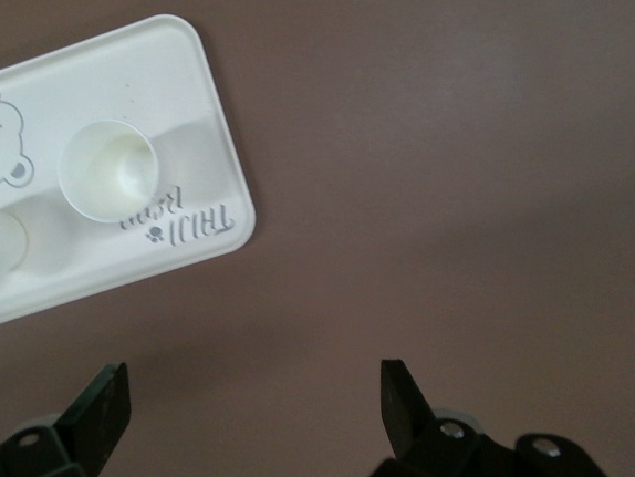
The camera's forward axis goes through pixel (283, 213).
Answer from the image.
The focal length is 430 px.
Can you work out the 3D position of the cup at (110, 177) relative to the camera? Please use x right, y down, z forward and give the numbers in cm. -16.2, -3.3, 39.8
